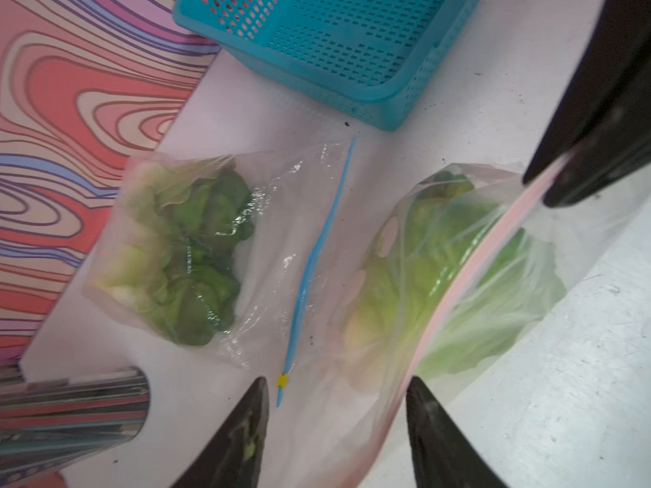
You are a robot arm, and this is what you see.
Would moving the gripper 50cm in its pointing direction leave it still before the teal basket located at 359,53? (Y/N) N
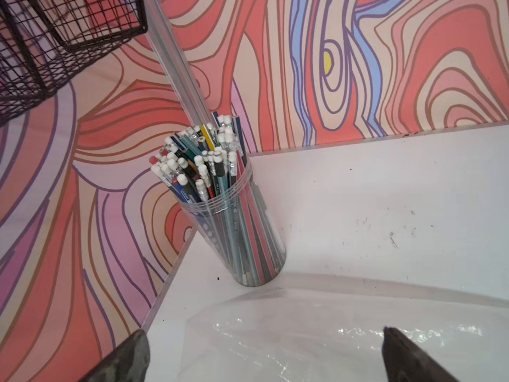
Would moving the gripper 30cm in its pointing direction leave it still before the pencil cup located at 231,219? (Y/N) N
